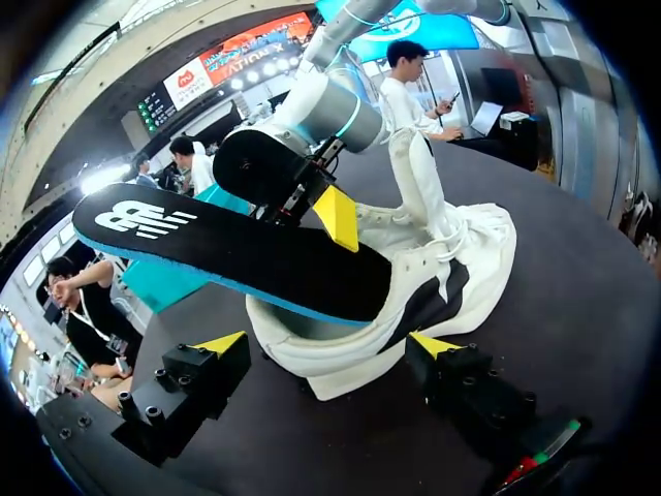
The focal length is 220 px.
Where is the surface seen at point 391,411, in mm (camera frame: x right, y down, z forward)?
(55, 136, 145)

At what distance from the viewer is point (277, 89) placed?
453.3 centimetres

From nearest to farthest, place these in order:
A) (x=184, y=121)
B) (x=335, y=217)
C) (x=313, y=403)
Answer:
(x=335, y=217), (x=313, y=403), (x=184, y=121)

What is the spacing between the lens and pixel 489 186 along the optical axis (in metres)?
0.31

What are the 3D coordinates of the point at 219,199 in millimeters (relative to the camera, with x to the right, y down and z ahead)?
(-270, -132, 485)

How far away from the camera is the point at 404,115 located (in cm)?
93.8

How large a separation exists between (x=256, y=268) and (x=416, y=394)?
0.546 ft

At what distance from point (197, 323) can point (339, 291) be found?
1.141ft

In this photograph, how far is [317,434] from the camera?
0.489ft

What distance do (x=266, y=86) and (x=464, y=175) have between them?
6.19 meters

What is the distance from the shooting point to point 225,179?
176 mm

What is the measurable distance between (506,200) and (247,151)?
379 millimetres

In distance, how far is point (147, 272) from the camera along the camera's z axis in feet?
1.20

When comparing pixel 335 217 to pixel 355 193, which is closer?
pixel 335 217

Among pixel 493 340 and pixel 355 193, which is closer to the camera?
pixel 493 340

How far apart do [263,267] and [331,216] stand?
0.05 m

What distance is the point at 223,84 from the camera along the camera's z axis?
155.05 inches

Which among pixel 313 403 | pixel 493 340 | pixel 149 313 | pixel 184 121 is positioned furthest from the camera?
pixel 184 121

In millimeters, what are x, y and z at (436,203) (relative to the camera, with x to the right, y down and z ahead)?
(82, -38, 149)

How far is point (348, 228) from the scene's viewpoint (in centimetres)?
12.6

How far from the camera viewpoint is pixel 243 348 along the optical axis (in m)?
0.09

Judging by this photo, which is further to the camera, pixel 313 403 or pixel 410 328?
pixel 313 403
